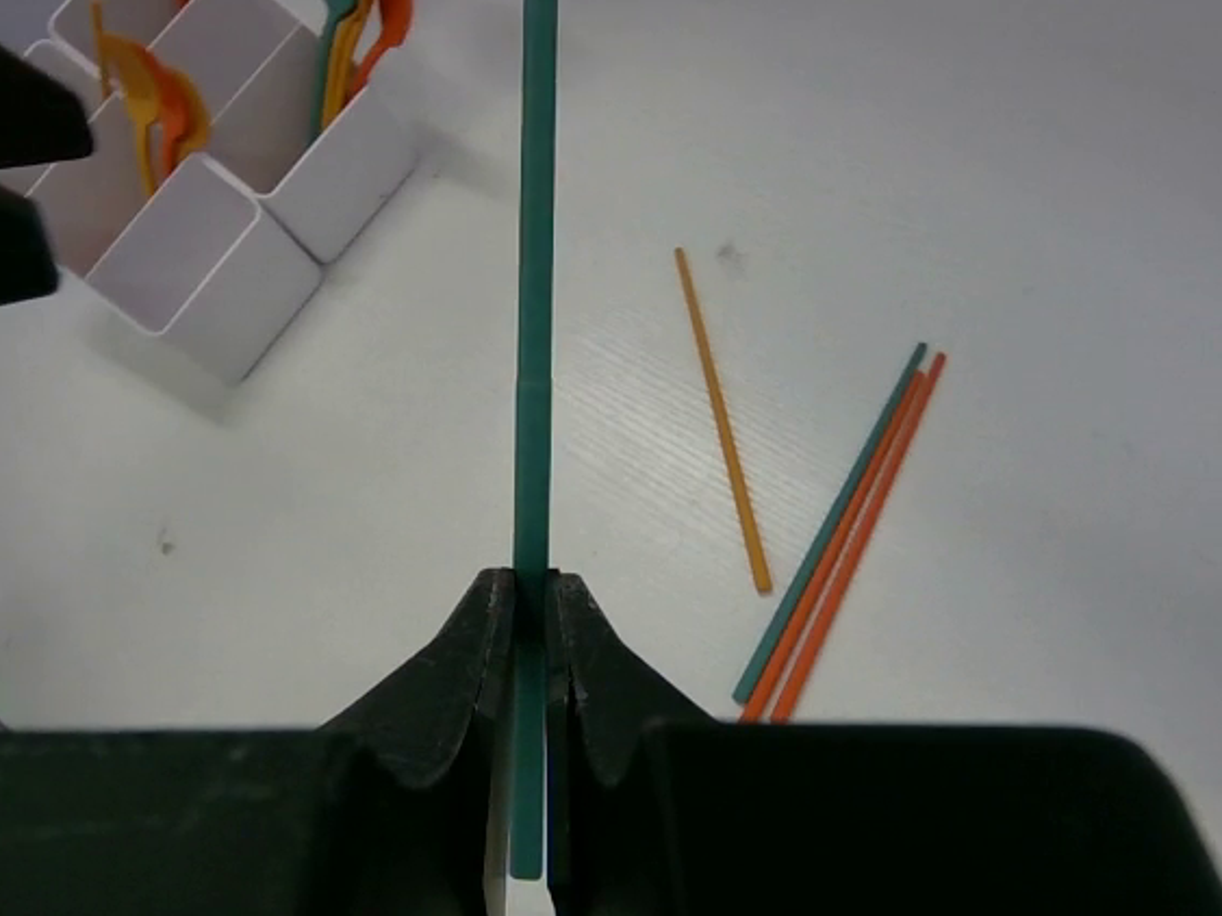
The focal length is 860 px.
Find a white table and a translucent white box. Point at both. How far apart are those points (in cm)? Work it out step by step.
White table: pixel (1058, 213), depth ≈ 40.0 cm
Translucent white box: pixel (215, 281), depth ≈ 46.0 cm
Difference in the image plane ≈ 42.0 cm
Depth difference = 46.0 - 40.0 = 6.0 cm
Total distance = sqrt(difference in the image plane^2 + depth difference^2) = sqrt(42.0^2 + 6.0^2) = 42.4 cm
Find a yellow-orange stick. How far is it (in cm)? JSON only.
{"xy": [723, 420], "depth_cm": 41.5}
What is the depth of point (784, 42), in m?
0.48
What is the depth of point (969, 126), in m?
0.43
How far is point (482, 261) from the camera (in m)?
0.49
